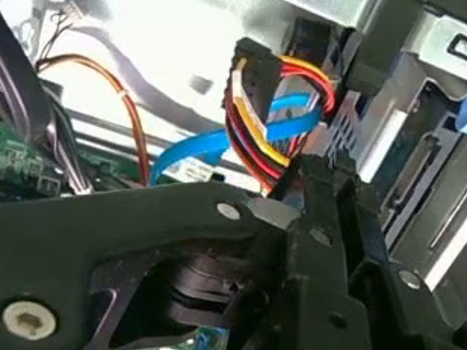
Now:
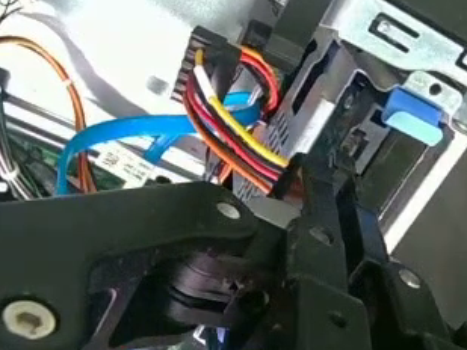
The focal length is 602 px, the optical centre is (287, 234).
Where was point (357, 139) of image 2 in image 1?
[429, 144]
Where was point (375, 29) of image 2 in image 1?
[453, 49]
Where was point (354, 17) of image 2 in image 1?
[433, 39]
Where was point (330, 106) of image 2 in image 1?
[402, 115]
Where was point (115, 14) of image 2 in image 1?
[161, 21]
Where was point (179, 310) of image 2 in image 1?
on the gripper
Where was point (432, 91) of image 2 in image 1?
out of view
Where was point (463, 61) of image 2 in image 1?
out of view
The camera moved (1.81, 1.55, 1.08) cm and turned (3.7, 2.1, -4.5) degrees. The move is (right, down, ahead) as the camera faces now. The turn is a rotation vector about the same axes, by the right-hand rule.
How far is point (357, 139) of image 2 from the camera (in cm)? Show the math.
Same point in image 1: (429, 144)
Lens distortion: small
Without the rotation = (429, 144) rotated by (-3.7, -2.1, 4.5) degrees = (410, 194)
Shift in y = 194 - 139 = 55 px
Pixels from centre = 194 - 234 = -40 px
Depth = (focal length * move down - pixels from centre * move ahead) / shift = (602 * 1.55 - (-40) * 1.08) / 55 = (933.1 - (-43.2)) / 55 = 976.3 / 55 = 17.8 cm
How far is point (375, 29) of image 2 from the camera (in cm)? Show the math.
Same point in image 1: (453, 49)
Lens distortion: small
Without the rotation = (453, 49) rotated by (-3.7, -2.1, 4.5) degrees = (439, 105)
Shift in y = 105 - 29 = 76 px
Pixels from centre = 105 - 234 = -129 px
Depth = (focal length * move down - pixels from centre * move ahead) / shift = (602 * 1.55 - (-129) * 1.08) / 76 = (933.1 - (-139.32)) / 76 = 1072.42 / 76 = 14.1 cm
